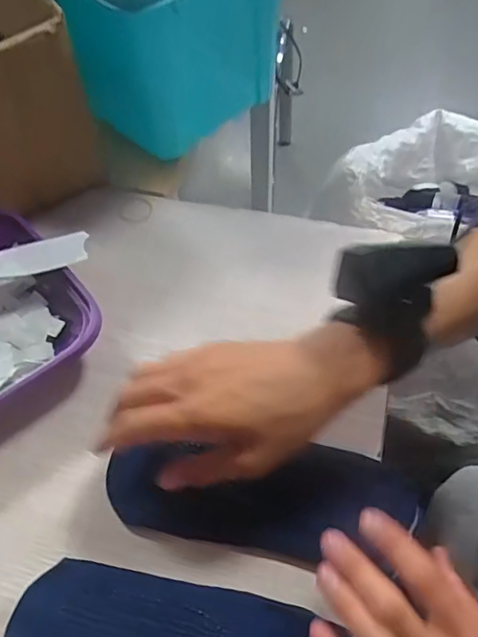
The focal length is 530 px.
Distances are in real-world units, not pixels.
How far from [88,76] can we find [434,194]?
0.509 m

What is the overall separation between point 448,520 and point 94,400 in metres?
0.360

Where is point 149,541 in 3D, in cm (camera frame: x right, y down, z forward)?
(-6.1, 15.5, 33.7)

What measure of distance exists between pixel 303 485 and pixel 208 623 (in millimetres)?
114

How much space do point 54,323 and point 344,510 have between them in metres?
0.270

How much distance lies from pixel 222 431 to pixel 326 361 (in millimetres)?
73

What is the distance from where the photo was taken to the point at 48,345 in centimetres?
42.2

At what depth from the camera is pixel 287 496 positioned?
361 millimetres

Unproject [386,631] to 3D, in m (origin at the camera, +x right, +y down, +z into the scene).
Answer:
(0.075, 0.161, 0.245)

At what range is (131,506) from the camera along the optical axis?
354mm

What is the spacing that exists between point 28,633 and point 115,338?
0.231 m

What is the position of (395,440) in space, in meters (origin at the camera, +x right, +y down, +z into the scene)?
(0.193, 0.159, 0.637)

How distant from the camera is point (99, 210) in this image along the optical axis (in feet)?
1.774

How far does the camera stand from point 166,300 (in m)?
0.476

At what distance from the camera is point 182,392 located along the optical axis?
1.001 feet

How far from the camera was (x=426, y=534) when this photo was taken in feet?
1.597

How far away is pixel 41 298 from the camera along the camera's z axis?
448 millimetres

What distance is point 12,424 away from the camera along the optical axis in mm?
399
